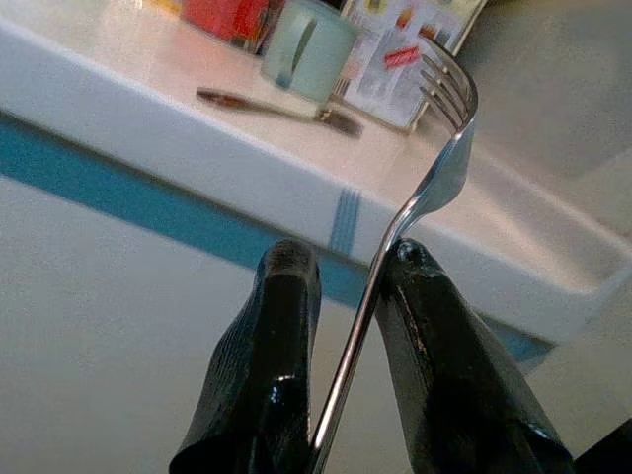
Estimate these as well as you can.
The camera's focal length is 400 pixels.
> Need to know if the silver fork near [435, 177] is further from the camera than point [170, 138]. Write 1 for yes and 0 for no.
0
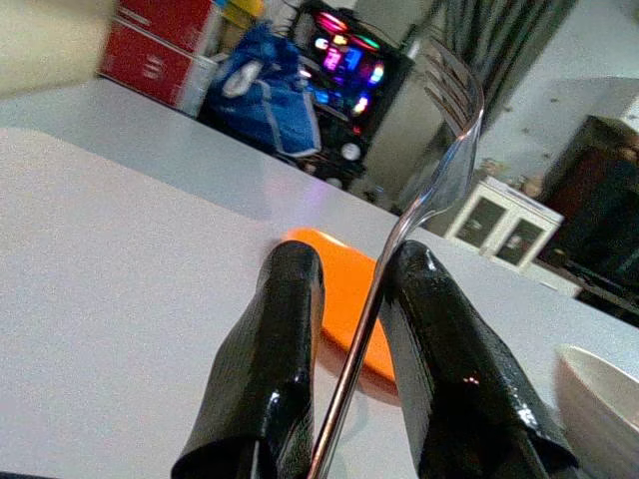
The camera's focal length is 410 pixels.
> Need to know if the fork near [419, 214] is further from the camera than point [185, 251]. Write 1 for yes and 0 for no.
0
